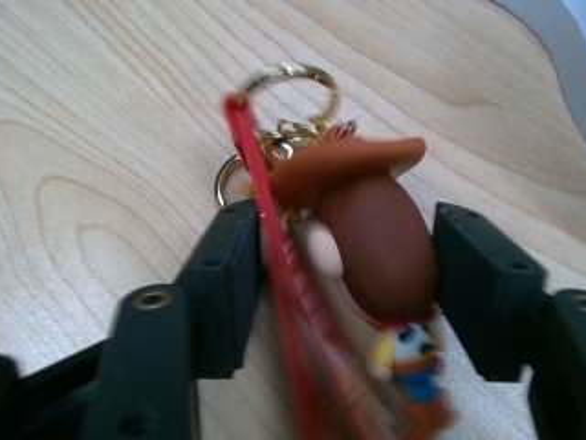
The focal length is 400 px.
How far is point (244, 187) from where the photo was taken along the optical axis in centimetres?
11.1

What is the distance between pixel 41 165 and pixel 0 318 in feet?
0.15

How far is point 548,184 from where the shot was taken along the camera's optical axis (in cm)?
12.3

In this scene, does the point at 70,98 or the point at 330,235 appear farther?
the point at 70,98

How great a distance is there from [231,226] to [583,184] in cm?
11.5

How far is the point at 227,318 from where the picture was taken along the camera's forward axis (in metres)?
0.07

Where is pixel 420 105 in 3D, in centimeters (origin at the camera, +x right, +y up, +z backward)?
(4.5, 4.0, -13.6)

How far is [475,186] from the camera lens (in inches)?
4.80

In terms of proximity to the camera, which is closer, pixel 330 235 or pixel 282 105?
pixel 330 235

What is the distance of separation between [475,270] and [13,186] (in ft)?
0.41

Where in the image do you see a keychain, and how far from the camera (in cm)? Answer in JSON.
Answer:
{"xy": [376, 241], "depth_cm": 8.2}

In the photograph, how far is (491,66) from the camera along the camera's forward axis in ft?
0.48

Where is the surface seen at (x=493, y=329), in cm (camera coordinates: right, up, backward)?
(3.5, -1.9, -6.7)

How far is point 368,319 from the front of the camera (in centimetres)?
8.5

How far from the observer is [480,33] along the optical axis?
0.504 ft

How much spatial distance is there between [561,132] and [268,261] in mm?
113

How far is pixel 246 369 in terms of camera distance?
3.83 inches

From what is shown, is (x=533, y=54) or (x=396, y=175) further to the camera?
(x=533, y=54)
